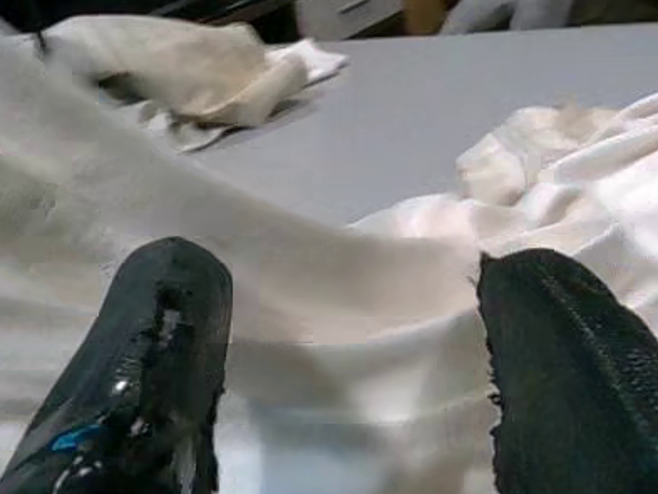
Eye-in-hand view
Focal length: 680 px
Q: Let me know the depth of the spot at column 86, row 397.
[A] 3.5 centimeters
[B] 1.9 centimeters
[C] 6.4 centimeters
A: [C]
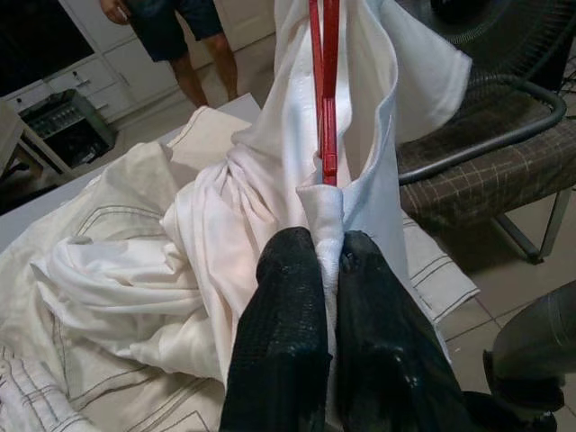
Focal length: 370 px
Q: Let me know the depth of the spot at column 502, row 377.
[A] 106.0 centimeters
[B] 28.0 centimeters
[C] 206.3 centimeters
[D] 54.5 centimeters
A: [D]
